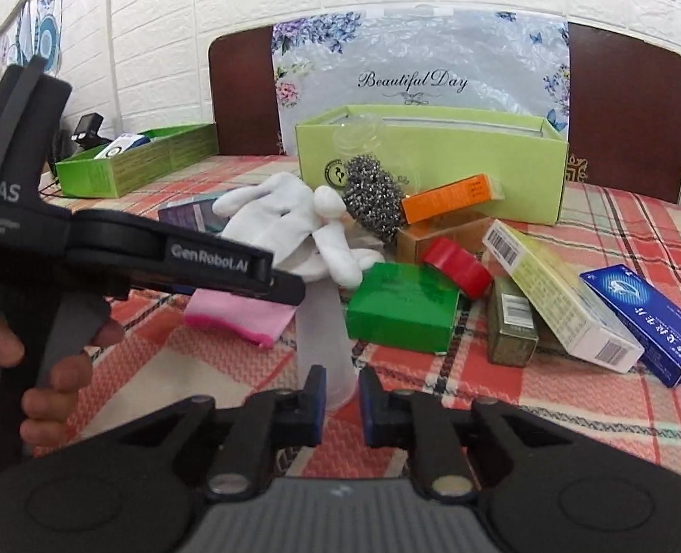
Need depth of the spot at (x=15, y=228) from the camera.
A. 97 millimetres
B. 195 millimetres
A.

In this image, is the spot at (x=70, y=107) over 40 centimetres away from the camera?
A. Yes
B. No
A.

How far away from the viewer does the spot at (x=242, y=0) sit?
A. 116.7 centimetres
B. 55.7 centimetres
B.

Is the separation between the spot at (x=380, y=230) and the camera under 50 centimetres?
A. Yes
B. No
A.

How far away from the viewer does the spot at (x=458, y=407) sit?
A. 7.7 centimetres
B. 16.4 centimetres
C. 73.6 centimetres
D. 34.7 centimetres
B.

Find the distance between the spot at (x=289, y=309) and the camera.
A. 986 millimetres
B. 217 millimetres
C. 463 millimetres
B.

